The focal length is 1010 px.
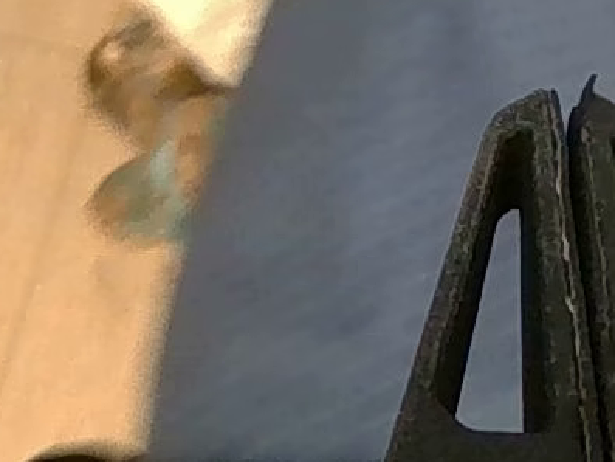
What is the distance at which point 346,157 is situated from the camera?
0.279m

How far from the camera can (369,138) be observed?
0.914ft

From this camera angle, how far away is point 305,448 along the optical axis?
0.253 metres

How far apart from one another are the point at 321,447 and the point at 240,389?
2.7 cm

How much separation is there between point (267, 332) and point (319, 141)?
5.6 cm

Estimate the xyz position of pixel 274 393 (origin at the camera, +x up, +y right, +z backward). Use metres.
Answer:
(-0.041, -0.007, -0.261)

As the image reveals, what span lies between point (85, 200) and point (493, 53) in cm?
75.3

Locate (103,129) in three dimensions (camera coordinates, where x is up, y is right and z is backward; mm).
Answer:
(99, -191, -1003)

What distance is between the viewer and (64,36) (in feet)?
3.377

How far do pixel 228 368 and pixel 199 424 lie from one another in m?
0.016

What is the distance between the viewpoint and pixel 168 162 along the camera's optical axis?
2.998ft

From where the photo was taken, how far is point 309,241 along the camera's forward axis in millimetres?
274

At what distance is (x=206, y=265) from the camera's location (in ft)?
0.949

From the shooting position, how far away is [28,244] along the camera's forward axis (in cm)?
98.2

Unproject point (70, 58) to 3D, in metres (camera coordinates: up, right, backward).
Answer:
(0.172, -0.227, -1.023)

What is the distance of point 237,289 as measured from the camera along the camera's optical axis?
276 millimetres

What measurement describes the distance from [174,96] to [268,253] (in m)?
0.637

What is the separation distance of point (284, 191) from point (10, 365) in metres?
0.735
